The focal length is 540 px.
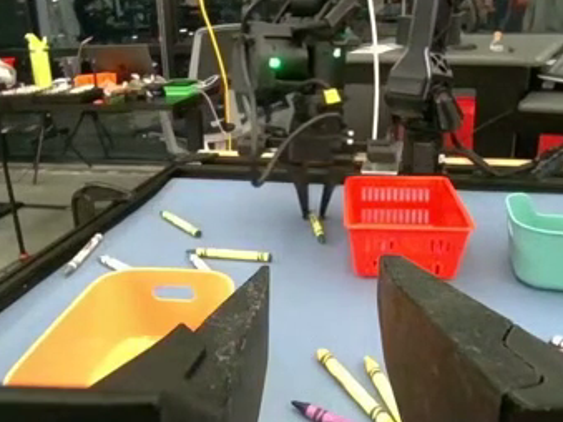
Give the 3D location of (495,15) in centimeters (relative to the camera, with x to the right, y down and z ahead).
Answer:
(137.0, -125.3, 343.3)

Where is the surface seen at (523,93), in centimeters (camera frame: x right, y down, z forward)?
(45.1, -21.9, 100.8)

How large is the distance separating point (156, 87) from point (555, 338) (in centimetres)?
208.4

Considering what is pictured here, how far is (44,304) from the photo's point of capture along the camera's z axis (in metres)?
0.47

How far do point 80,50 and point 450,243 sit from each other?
2408 millimetres

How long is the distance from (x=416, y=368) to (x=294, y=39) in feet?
1.69

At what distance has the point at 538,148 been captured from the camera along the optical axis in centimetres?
101.2

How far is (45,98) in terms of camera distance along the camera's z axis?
2.12 meters

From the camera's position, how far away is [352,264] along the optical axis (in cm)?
53.4

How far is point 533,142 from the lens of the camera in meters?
1.01

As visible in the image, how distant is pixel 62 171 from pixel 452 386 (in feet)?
12.98

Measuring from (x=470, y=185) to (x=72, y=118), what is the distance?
11.108ft

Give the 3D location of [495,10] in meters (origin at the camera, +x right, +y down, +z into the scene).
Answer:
(1.366, -1.281, 3.420)

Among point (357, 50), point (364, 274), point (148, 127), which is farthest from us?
point (148, 127)

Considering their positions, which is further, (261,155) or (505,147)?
(505,147)

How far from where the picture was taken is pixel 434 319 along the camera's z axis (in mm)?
78

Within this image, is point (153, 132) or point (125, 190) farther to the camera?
point (153, 132)

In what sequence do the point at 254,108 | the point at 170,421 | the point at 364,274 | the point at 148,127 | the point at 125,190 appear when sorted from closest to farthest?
the point at 170,421, the point at 364,274, the point at 254,108, the point at 125,190, the point at 148,127

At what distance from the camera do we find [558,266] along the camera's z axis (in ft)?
1.52

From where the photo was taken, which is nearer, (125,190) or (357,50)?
(125,190)

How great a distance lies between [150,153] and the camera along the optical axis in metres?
3.60

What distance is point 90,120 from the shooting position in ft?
11.82

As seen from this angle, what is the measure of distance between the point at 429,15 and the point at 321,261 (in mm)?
350
